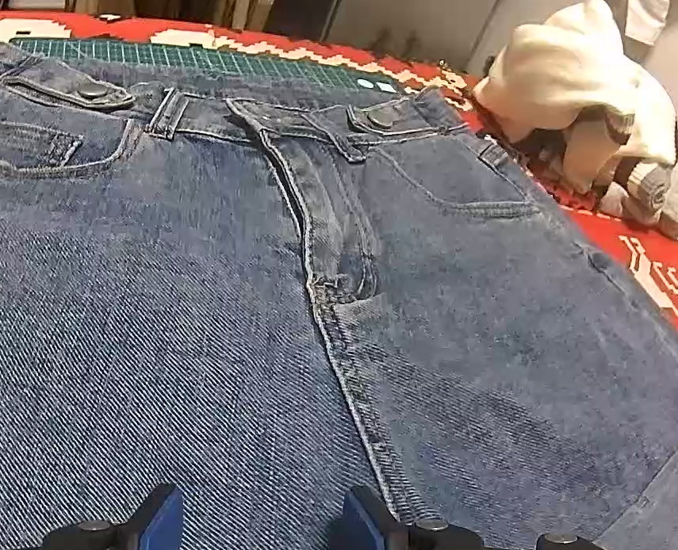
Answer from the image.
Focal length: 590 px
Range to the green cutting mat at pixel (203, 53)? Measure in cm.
40.3 centimeters.

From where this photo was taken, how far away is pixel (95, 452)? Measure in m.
0.159 meters.

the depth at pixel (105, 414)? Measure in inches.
6.6 inches.

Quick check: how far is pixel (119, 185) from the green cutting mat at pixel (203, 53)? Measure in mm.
202 millimeters.

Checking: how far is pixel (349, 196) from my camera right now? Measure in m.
0.293 meters.

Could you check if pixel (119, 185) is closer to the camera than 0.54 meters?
Yep.

